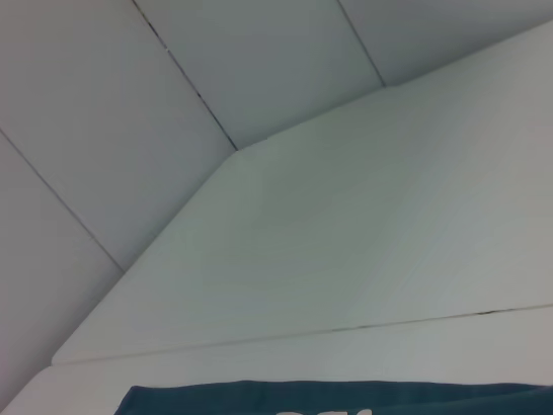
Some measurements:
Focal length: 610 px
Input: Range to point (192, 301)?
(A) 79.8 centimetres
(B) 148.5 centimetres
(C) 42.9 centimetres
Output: A
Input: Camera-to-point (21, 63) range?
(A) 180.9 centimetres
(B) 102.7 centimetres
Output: B
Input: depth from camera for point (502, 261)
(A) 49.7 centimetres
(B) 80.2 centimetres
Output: A
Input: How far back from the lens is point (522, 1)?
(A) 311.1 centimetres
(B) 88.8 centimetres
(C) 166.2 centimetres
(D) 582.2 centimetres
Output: B
